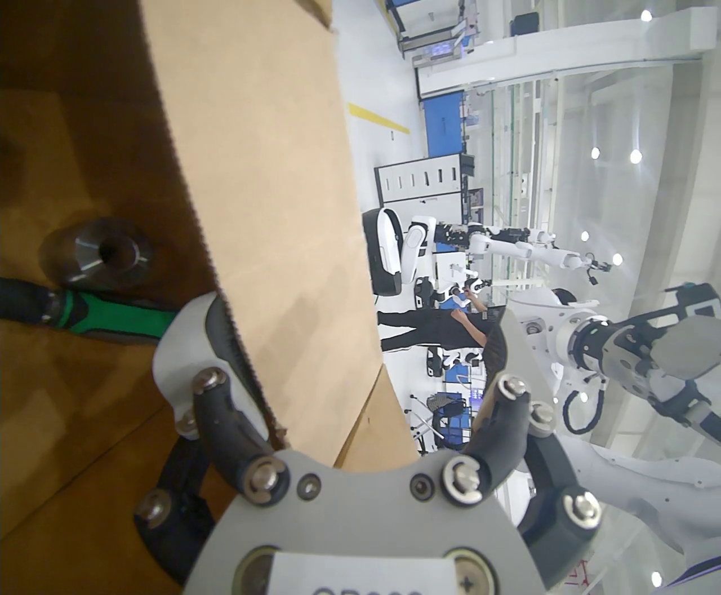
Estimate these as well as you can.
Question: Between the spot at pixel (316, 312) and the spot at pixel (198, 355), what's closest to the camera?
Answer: the spot at pixel (198, 355)

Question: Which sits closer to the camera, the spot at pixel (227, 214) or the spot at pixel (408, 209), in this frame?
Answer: the spot at pixel (227, 214)

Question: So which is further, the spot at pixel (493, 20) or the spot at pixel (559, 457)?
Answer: the spot at pixel (493, 20)

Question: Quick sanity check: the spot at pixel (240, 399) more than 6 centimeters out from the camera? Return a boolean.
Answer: true

